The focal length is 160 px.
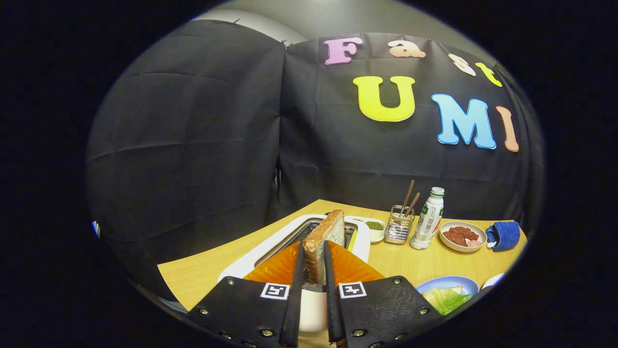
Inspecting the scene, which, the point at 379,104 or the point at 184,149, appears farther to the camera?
the point at 379,104

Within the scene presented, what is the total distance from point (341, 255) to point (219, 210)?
754 millimetres

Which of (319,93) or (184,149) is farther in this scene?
(319,93)

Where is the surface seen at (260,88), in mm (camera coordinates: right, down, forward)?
(-310, -612, 733)

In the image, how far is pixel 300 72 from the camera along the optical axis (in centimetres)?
82.5

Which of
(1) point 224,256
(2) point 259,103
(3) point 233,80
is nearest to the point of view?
(1) point 224,256

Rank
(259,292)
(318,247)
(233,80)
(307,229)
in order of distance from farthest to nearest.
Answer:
(233,80), (307,229), (318,247), (259,292)

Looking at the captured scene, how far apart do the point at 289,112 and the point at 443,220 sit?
105.7cm

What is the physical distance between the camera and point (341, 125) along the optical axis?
76.1 centimetres

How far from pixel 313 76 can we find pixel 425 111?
699mm

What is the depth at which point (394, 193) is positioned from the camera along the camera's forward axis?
26.49 inches

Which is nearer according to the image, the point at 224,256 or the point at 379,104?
the point at 224,256

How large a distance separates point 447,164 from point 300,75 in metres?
1.044

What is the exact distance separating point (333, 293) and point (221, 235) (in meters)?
0.834

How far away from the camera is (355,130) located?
0.730 meters

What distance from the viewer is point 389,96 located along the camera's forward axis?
621 mm

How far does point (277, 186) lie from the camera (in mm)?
1001

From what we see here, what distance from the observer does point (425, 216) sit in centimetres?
32.7

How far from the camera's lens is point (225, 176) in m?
0.686

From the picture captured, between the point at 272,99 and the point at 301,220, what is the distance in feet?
2.928

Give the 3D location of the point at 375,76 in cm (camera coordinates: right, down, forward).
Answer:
(33.4, -64.6, 63.2)

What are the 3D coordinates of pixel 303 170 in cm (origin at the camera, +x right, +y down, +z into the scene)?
(-5.8, -6.2, 91.3)

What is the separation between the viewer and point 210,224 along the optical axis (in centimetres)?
63.0
